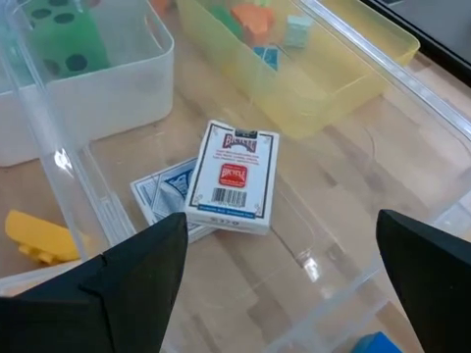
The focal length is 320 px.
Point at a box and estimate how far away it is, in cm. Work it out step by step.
Position in the image: (232, 186)
Edges: (195, 169), (273, 186)
Span in pixels = √((273 - 195)² + (186 - 169)²) = 80 px
True span ≈ 6.4 cm
Distance from the camera = focal length × true span / span in pixels = 320 × 6.4 / 80 = 25.6 cm
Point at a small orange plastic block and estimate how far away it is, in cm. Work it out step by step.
Position in the image: (43, 239)
Edges: (34, 260), (48, 222)
Span in pixels = √((48 - 34)² + (260 - 222)²) = 40 px
True span ≈ 2.8 cm
Distance from the camera = focal length × true span / span in pixels = 320 × 2.8 / 40 = 22.4 cm
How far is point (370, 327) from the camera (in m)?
0.247
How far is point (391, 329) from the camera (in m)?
0.248
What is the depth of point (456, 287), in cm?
7.1
